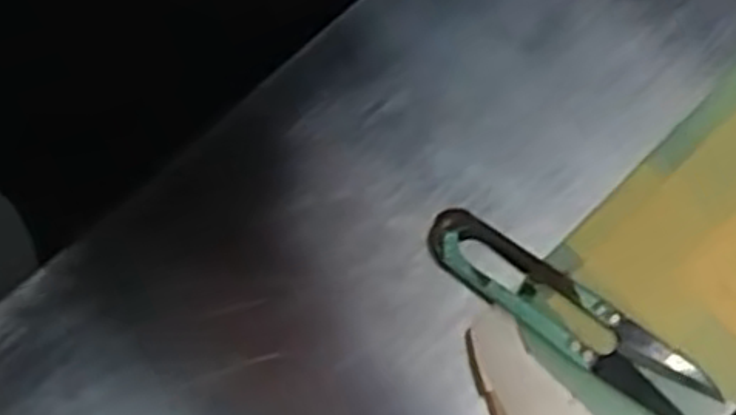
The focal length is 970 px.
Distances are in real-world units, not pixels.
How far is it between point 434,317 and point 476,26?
11.5cm

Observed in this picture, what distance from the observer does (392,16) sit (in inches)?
14.69

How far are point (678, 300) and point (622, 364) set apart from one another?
0.030 metres

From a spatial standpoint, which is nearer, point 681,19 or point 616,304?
point 616,304

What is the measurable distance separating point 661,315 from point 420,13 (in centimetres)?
14.8

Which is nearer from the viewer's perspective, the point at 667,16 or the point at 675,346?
the point at 675,346

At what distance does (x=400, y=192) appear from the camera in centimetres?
33.9

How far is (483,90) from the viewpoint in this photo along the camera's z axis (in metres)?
0.355

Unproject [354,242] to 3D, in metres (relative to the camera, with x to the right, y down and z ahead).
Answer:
(-0.004, 0.012, 0.342)

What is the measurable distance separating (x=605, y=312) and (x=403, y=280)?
0.228ft

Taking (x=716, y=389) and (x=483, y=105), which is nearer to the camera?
(x=716, y=389)

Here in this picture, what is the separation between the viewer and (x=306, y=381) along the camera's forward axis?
0.338m

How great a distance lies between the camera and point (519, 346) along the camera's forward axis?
315 millimetres

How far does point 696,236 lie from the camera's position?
32.0 centimetres

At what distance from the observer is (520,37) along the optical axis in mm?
366

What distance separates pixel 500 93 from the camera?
0.355 meters

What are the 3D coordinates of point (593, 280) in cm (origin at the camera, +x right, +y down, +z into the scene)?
(7.5, 2.4, 31.8)

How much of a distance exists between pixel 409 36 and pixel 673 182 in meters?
0.114

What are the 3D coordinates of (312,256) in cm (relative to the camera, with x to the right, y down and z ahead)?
(-1.9, 1.7, 34.6)

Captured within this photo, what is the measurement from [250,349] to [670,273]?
14.6 cm

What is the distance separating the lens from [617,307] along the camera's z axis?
0.313 metres
